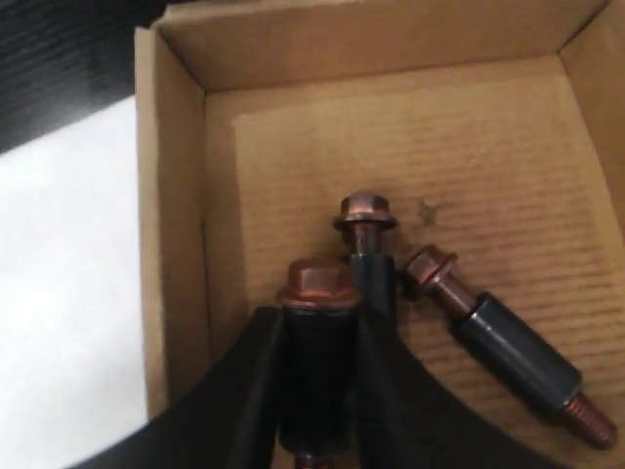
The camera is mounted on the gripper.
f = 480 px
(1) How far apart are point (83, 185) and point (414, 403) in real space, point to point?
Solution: 13.9 cm
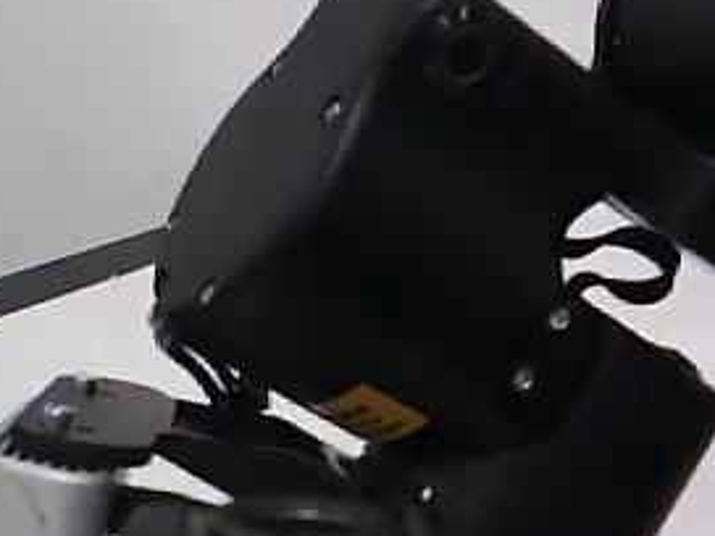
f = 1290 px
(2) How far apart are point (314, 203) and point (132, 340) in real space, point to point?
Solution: 53.4 cm
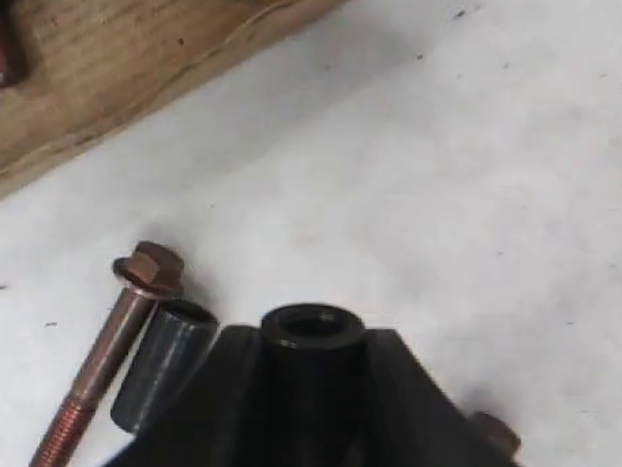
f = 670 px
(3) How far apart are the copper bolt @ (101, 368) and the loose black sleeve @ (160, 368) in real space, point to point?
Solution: 1.8 cm
